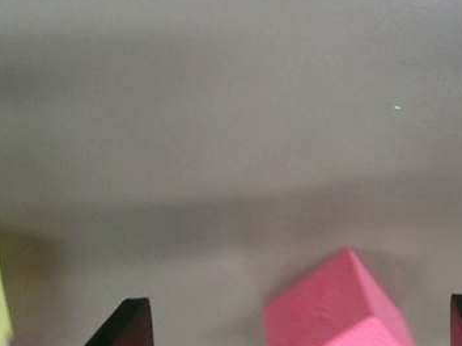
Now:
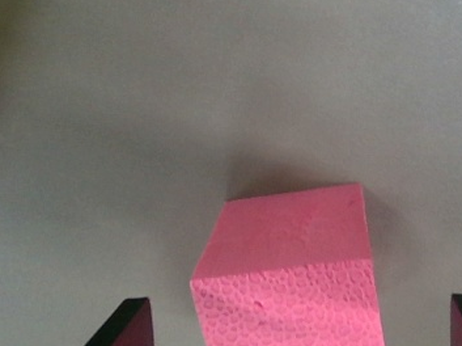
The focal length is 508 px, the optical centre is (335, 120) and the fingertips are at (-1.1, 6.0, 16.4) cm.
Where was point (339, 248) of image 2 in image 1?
[353, 314]
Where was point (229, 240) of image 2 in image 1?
[280, 340]
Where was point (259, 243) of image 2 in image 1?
[300, 333]
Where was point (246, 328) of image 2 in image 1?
out of view
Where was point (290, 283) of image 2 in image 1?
out of view
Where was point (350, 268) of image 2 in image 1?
[365, 327]
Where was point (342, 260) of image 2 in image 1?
[358, 325]
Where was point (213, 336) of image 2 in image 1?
out of view
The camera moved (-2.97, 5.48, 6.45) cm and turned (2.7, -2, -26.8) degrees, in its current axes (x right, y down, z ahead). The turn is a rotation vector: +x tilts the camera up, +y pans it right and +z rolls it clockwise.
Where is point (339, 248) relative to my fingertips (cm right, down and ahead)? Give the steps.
Match in image 1: (353, 314)
Lens distortion: small
Corrected for the turn = (353, 314) rotated by (-2.7, 2, 26.8) degrees = (274, 332)
Parallax in y = 332 - 248 = 84 px
Pixels from centre = 332 - 120 = 212 px
Depth = (focal length × move down - pixels from centre × move ahead) / parallax = (508 × 5.48 - 212 × 6.45) / 84 = (2783.84 - 1367.4) / 84 = 1416.44 / 84 = 16.9 cm
Right of the camera = (x - centre x) × depth / focal length = (339 - 335) × 16.9 / 508 = 0.1 cm
Down from the camera = (y - centre y) × depth / focal length = (248 - 120) × 16.9 / 508 = 4.3 cm
Offset = (right, down, depth) - fingertips = (0.1, 4.3, 16.9) - (-1.1, 6.0, 16.4) = (1.2, -1.7, 0.5) cm
If I closed now, would that point be between the fingertips? maybe
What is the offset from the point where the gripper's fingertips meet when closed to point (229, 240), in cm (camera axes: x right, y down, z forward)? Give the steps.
Match in image 1: (280, 340)
Lens distortion: small
Corrected for the turn = (280, 340) rotated by (-2.7, 2, 26.8) degrees = (196, 321)
Parallax in y = 321 - 240 = 81 px
Pixels from centre = 321 - 120 = 201 px
Depth = (focal length × move down - pixels from centre × move ahead) / parallax = (508 × 5.48 - 201 × 6.45) / 81 = (2783.84 - 1296.45) / 81 = 1487.39 / 81 = 18.4 cm
Right of the camera = (x - centre x) × depth / focal length = (229 - 335) × 18.4 / 508 = -3.8 cm
Down from the camera = (y - centre y) × depth / focal length = (240 - 120) × 18.4 / 508 = 4.3 cm
Offset = (right, down, depth) - fingertips = (-3.8, 4.3, 18.4) - (-1.1, 6.0, 16.4) = (-2.7, -1.7, 2.0) cm
If I closed now, would that point be between the fingertips? no
